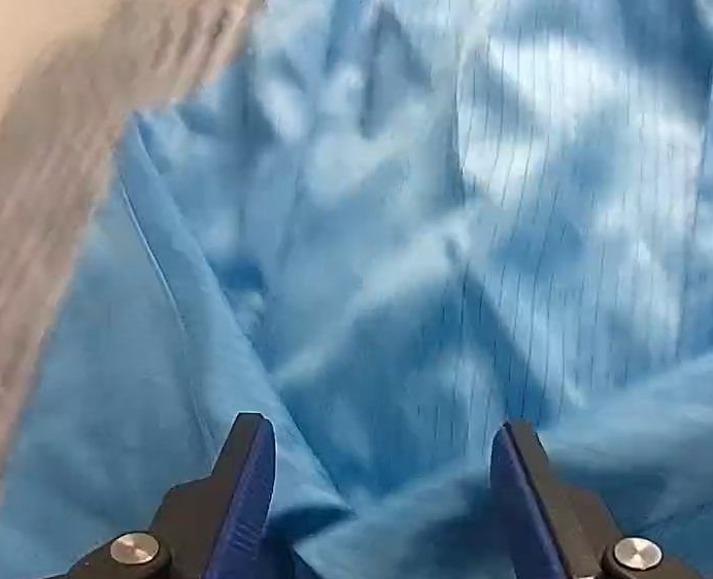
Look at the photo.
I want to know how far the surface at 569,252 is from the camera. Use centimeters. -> 17.1 cm
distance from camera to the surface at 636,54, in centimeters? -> 18.7 cm
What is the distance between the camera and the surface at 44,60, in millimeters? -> 422 mm
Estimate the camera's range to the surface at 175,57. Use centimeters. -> 37.7 cm
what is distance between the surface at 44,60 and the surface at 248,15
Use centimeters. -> 18.1 cm
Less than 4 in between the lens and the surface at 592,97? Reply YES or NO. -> NO
